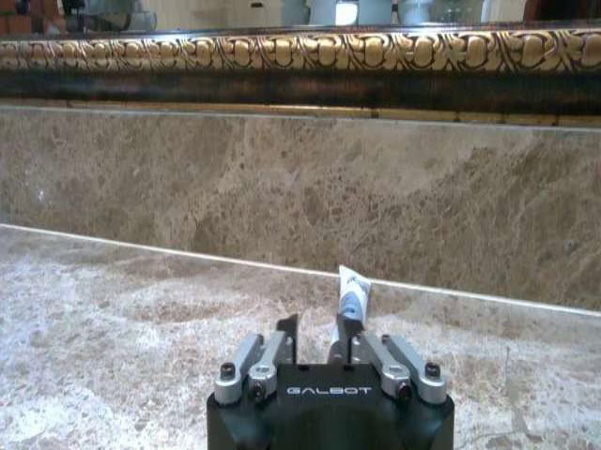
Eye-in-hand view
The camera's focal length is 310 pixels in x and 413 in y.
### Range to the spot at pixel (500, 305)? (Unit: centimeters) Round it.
~29 cm

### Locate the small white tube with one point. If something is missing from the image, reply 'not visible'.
(352, 295)

